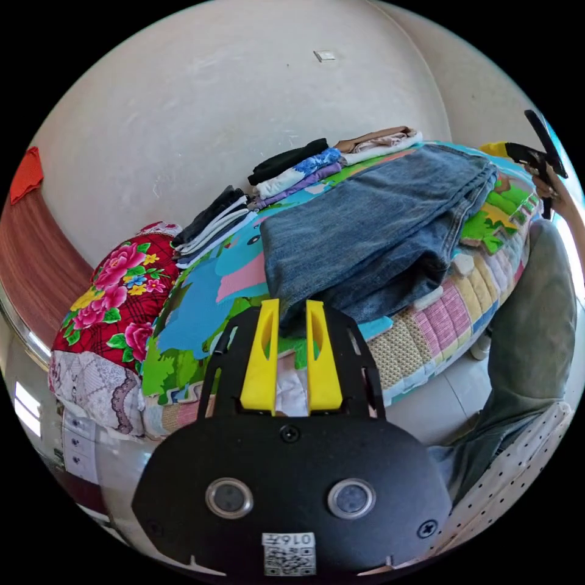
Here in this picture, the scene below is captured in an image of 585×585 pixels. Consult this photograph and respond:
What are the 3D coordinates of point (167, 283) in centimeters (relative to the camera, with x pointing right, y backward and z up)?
(-56.3, -64.1, 6.3)

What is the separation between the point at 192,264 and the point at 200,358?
615 mm

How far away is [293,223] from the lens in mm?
392

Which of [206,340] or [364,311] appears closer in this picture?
[364,311]

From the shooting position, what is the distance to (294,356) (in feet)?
0.808

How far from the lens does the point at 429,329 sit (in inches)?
7.81

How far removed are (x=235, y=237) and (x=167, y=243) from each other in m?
0.474

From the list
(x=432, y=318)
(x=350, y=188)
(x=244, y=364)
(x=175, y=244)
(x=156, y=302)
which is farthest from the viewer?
(x=175, y=244)

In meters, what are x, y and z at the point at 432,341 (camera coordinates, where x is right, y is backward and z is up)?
(0.198, -0.193, -0.063)

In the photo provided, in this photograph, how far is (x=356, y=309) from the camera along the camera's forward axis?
212 mm

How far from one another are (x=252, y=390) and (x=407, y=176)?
1.860ft

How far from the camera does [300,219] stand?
39.6 cm

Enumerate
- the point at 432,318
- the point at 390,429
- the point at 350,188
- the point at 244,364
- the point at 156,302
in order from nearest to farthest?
the point at 390,429 → the point at 244,364 → the point at 432,318 → the point at 350,188 → the point at 156,302

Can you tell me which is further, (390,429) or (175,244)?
(175,244)

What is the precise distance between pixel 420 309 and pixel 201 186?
130.8cm

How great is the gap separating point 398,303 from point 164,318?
0.676 metres

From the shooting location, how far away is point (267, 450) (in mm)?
40

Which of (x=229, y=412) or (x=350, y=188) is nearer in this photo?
(x=229, y=412)

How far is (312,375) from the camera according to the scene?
0.232 ft

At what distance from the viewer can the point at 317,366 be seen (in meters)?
0.074

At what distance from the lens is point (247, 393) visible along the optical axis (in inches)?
2.48

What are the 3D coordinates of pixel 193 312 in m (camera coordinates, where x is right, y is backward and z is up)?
(-0.284, -0.433, -0.044)

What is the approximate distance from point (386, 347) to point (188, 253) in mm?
859
